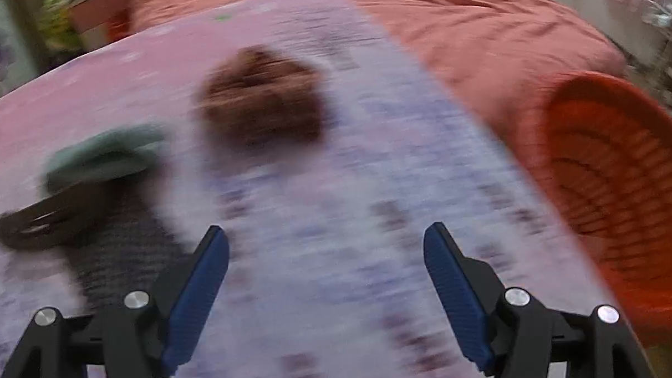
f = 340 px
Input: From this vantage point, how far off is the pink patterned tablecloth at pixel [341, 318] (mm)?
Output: Roughly 138 mm.
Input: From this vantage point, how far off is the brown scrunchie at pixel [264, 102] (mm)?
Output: Roughly 193 mm.
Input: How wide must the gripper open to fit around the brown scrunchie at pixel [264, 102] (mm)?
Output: Roughly 75 mm.
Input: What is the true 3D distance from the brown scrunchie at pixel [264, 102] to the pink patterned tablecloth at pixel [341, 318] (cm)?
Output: Somewhere around 12.3 cm.
